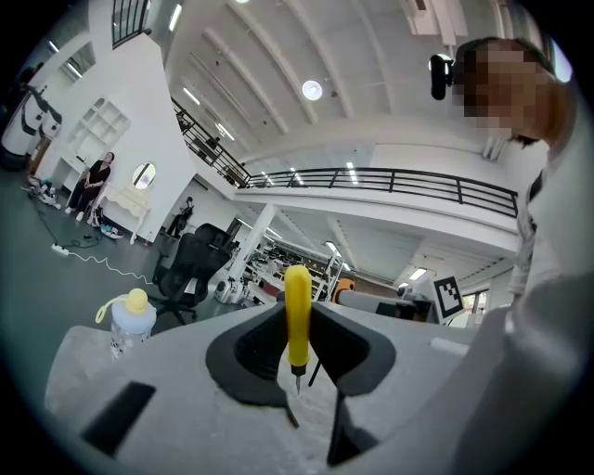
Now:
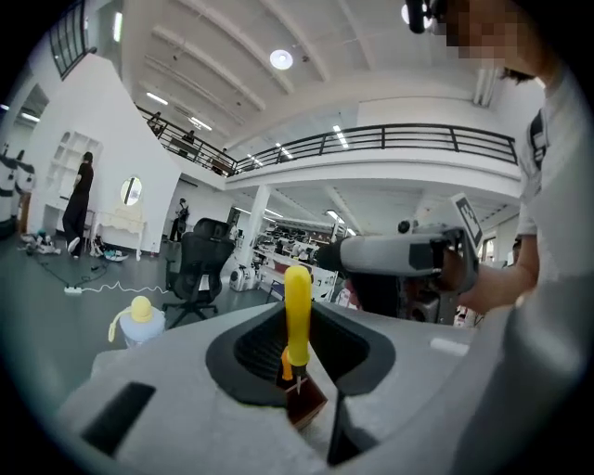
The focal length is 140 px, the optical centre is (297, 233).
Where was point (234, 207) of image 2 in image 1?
[237, 218]
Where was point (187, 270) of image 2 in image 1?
[177, 269]
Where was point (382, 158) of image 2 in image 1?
[388, 200]
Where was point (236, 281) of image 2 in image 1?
[221, 292]
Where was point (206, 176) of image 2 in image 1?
[218, 183]
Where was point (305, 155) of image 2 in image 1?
[316, 185]
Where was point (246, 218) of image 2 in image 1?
[246, 232]
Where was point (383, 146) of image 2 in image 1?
[391, 189]
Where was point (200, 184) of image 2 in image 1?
[211, 188]
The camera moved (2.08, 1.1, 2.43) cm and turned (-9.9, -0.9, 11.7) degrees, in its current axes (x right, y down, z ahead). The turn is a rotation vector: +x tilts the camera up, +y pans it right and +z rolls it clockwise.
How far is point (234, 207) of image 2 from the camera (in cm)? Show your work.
Match in image 1: (237, 218)
Lens distortion: small
With the camera's turn undone = (237, 218) rotated by (9.9, 0.9, -11.7) degrees = (234, 206)
Parallax in y = 206 − 207 = -1 px, too small to triangulate
Estimated depth ≈ 592.2 cm
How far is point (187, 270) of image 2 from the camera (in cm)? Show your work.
Match in image 1: (177, 269)
Lens distortion: too large to triangulate
Estimated depth ≈ 107.6 cm
